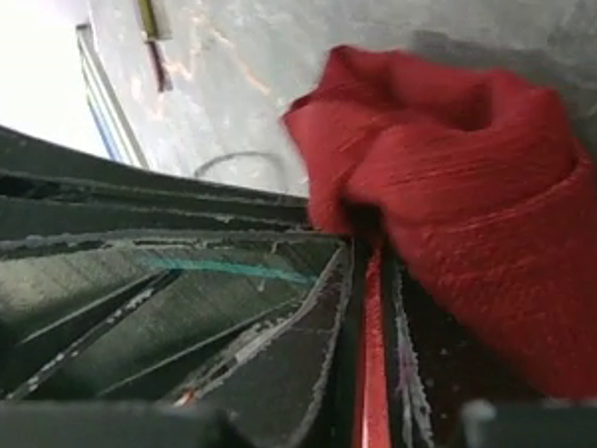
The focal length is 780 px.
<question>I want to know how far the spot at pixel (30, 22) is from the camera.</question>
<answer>From the viewpoint of this photo, the spot at pixel (30, 22) is 66.0 centimeters away.</answer>
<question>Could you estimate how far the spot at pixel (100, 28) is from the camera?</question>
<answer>The camera is separated from the spot at pixel (100, 28) by 54.9 centimeters.</answer>
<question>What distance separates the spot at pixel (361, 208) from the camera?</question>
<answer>By my estimate, the spot at pixel (361, 208) is 12.4 centimeters from the camera.</answer>
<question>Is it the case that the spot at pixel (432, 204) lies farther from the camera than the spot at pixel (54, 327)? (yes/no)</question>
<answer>No</answer>
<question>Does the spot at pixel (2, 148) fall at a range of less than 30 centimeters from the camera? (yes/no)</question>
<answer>Yes</answer>
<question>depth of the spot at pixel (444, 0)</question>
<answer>The camera is separated from the spot at pixel (444, 0) by 13.6 centimeters.</answer>
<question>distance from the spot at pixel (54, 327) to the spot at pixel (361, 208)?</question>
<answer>The distance of the spot at pixel (54, 327) from the spot at pixel (361, 208) is about 7.0 centimeters.</answer>
